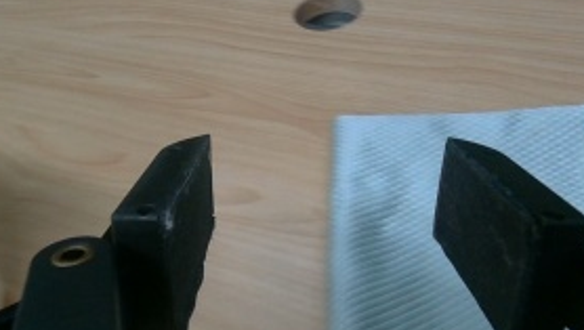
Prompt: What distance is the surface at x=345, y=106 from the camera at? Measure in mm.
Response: 263 mm

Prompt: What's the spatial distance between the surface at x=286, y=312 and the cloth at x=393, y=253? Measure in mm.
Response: 51 mm

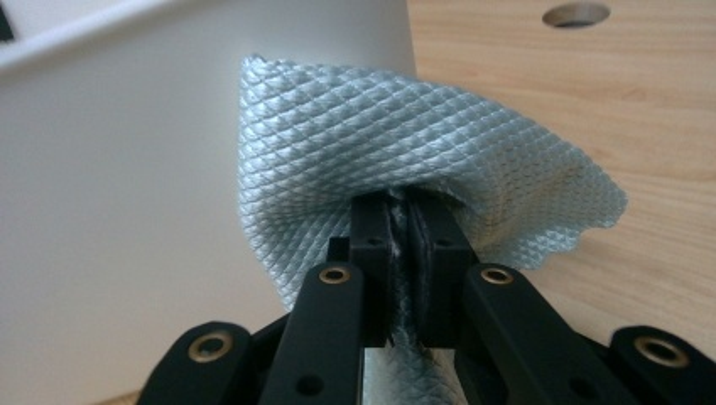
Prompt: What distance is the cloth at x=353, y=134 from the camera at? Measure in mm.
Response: 85 mm

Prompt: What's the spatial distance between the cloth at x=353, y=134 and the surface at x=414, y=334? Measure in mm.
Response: 49 mm

